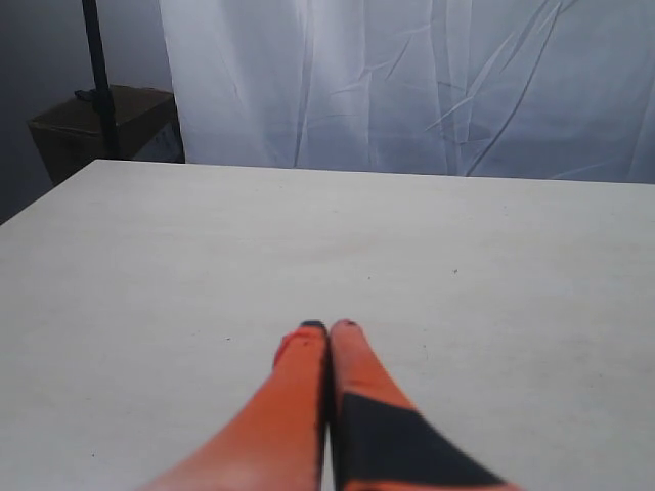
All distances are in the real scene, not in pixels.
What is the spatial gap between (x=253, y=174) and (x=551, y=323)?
41.9 cm

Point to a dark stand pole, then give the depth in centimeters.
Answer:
(98, 81), 76.9 centimeters

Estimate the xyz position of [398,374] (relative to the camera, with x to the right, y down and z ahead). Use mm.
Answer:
(53, 111, 369)

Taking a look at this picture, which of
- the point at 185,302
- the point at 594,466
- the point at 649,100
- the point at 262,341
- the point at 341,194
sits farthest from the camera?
the point at 649,100

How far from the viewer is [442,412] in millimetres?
340

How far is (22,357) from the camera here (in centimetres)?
38.4

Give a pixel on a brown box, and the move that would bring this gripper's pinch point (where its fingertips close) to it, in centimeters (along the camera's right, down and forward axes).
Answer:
(81, 118), offset (-41.3, -20.8, 73.6)

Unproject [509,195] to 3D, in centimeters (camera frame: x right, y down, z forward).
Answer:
(22.7, -3.3, 62.7)

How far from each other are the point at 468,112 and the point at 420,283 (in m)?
0.41

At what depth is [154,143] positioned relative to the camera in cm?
94.3

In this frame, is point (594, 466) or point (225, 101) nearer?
point (594, 466)

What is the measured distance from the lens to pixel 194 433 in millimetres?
326

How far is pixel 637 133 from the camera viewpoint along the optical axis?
743 millimetres

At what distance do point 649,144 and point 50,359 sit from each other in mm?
803

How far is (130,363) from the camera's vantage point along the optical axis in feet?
1.24

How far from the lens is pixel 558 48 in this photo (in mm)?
709

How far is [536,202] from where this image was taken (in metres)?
0.61

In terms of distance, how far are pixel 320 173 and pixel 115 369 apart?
39.0 centimetres

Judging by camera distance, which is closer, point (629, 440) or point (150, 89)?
point (629, 440)
